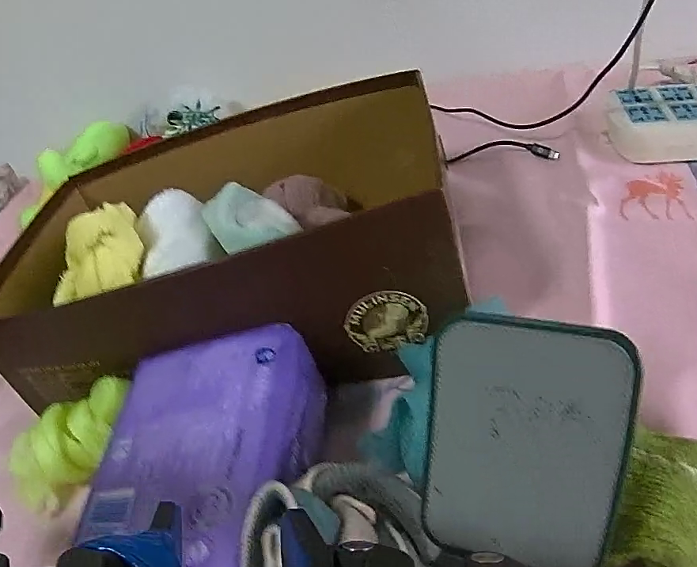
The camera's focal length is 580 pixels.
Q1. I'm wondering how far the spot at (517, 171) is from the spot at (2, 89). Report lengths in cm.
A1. 76.1

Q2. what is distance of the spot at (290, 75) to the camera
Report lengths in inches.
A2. 28.1

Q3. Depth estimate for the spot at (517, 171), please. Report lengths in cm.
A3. 48.9

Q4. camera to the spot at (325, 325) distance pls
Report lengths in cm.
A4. 31.3

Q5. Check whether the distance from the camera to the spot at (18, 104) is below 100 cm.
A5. Yes

